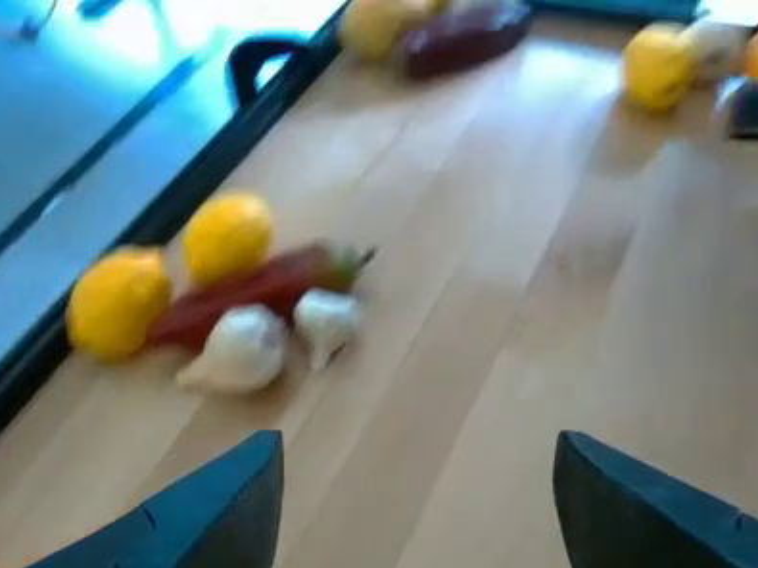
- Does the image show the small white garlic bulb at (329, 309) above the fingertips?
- Yes.
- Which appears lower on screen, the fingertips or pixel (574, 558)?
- In the picture, pixel (574, 558) appears lower than the fingertips.
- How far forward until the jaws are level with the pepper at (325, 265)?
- 26.5 cm or so.
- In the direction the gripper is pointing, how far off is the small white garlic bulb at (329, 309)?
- Approximately 24.0 cm.
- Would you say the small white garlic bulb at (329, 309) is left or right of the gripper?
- I'd say left.
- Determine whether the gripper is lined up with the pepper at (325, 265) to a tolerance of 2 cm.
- no
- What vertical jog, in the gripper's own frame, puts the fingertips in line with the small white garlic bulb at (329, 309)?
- The gripper should go 4.2 cm down.
